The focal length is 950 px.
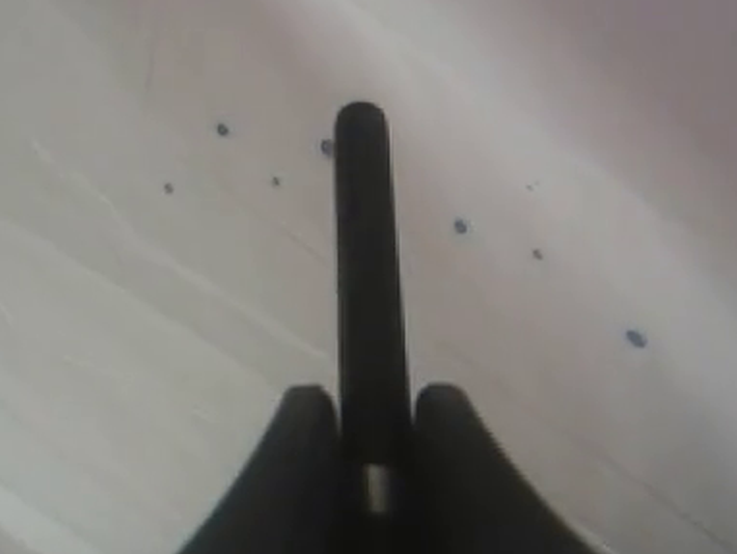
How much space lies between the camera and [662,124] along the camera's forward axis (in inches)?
16.51

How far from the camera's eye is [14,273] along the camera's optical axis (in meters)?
0.64

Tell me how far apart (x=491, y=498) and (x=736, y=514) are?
495mm

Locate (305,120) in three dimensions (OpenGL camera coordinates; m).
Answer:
(-0.033, 0.082, -0.493)

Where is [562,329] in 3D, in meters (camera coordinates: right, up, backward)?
(0.103, -0.027, -0.510)

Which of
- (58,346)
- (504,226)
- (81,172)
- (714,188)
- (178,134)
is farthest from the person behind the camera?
(58,346)

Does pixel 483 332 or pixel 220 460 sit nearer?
pixel 483 332

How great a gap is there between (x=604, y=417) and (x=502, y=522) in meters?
0.47

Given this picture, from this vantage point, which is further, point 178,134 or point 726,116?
point 178,134

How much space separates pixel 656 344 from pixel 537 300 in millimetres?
63

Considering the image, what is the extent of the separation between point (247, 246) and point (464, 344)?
13.7 cm

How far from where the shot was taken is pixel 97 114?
0.54 metres

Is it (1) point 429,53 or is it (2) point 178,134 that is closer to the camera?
(1) point 429,53

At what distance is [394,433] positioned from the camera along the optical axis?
0.365ft

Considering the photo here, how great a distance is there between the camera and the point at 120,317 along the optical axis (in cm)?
62.8

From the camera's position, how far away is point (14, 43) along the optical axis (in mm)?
536

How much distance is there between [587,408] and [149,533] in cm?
38.2

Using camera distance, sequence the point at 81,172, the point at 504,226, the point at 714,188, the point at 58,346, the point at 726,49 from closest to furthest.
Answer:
the point at 726,49 < the point at 714,188 < the point at 504,226 < the point at 81,172 < the point at 58,346

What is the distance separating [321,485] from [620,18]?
348mm

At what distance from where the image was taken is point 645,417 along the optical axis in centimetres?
52.2

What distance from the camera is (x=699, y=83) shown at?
403mm

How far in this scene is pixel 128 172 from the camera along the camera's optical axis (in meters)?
0.56

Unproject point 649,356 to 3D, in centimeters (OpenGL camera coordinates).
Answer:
(14.4, -4.0, -49.7)
